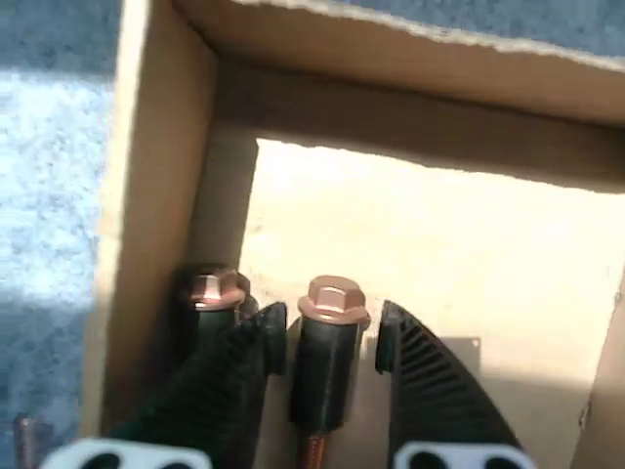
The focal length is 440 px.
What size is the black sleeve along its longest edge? ~3.1 cm.
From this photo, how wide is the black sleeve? ~1.5 cm.
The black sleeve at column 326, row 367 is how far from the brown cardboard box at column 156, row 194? ~6.1 cm.
